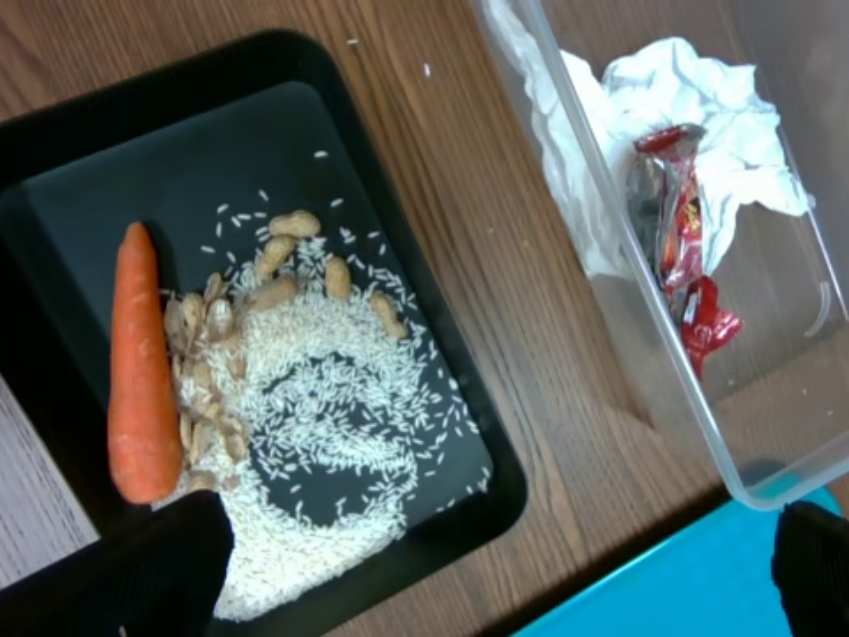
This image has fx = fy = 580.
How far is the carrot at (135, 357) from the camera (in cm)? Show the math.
Physical size ≈ 12.7 cm
Edge pixels: (124, 239), (150, 501)
Size in pixels = √((150 - 124)² + (501 - 239)²) = 263 px
Depth = focal length × physical size / size in pixels = 580 × 12.7 / 263 = 28.0 cm
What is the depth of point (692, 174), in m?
0.302
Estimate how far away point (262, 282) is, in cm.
29.8
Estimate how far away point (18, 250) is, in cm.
27.4
